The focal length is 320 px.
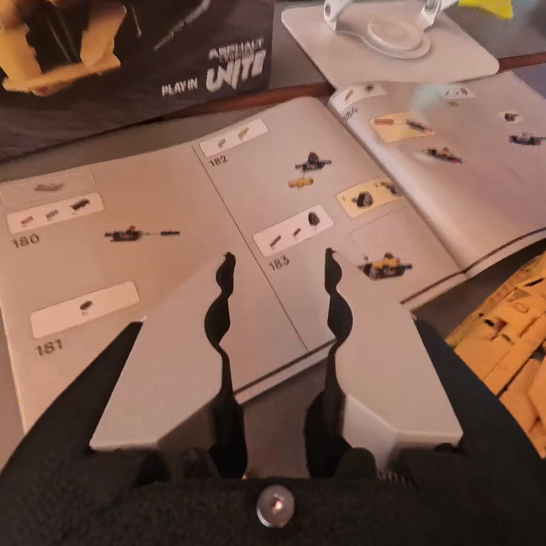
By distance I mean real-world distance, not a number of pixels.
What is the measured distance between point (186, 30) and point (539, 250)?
1.014 feet

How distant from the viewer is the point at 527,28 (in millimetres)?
437

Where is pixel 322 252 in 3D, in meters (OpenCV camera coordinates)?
(0.033, -0.013, 0.208)

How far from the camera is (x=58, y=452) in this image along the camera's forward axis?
61mm

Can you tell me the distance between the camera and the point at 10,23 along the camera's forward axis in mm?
180

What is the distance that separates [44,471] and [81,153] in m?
0.24

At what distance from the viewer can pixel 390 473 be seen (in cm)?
6.3

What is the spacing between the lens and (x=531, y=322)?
158 mm

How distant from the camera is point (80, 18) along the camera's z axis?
19.4 cm

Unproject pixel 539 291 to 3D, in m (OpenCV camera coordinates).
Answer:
(0.151, 0.011, 0.173)

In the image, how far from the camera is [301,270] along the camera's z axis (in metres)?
0.20

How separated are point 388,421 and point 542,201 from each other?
0.29 meters

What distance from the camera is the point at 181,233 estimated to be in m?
0.21

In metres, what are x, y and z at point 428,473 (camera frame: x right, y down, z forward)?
(0.029, 0.037, 0.055)

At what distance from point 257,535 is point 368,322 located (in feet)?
0.20

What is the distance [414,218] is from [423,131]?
0.10 metres

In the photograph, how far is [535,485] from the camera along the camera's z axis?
0.05 metres
